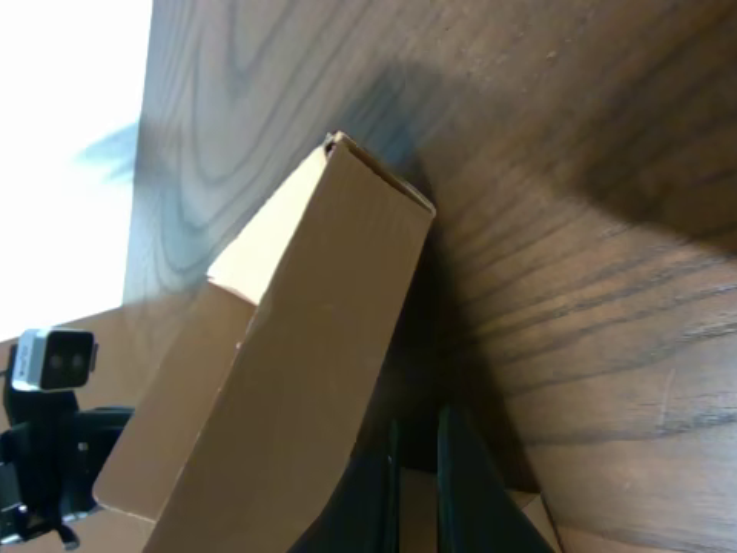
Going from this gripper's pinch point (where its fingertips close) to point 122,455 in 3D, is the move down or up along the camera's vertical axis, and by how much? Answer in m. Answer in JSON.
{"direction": "down", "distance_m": 0.062}

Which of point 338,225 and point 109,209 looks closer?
point 338,225

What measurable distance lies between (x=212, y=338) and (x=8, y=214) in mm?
368

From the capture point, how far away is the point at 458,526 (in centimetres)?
6.5

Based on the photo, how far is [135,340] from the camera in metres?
0.988

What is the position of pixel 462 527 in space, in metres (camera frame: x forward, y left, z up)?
(0.063, -0.012, -0.032)

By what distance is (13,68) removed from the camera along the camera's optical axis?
0.343 m

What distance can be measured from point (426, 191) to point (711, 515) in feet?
0.377

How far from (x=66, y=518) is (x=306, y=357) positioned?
297mm

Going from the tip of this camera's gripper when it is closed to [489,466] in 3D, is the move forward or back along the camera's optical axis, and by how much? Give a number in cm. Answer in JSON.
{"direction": "back", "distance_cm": 2.4}

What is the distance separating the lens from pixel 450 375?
0.179 m

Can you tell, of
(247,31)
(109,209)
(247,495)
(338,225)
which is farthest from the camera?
(109,209)

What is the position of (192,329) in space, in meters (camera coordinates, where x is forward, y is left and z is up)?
(0.301, 0.103, -0.031)

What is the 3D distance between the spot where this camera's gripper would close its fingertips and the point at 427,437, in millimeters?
114

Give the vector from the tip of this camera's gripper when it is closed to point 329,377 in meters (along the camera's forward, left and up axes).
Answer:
(0.036, 0.016, 0.008)

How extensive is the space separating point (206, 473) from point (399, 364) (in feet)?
0.351

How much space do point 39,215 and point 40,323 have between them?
46.9cm

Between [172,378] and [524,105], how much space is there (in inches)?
9.75

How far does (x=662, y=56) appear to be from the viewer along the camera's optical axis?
3.60 inches

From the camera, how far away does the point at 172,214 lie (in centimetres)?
45.3

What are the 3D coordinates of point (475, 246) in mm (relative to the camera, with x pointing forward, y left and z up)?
(149, -33, 9)

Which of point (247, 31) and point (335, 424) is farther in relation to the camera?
point (247, 31)

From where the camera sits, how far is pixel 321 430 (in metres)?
0.127

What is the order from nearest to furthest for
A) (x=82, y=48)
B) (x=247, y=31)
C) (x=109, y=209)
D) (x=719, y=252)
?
(x=719, y=252), (x=247, y=31), (x=82, y=48), (x=109, y=209)

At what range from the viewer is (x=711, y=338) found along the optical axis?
0.099 metres

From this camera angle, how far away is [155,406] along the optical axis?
0.937ft
